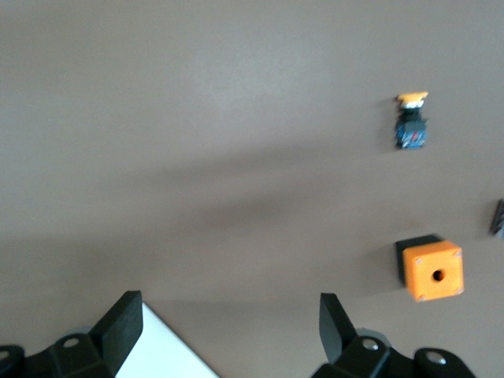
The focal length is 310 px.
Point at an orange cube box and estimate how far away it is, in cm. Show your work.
Pixel: (429, 260)
Endpoints: (398, 273), (462, 261)
Span in pixels = sqrt((462 - 398)^2 + (273 - 261)^2) = 65 px
Actual span: about 9.9 cm
Distance = focal length * actual span / span in pixels = 310 * 9.9 / 65 = 47.2 cm
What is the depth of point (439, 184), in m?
0.497
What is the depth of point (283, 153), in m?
0.481
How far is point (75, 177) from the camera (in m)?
0.484
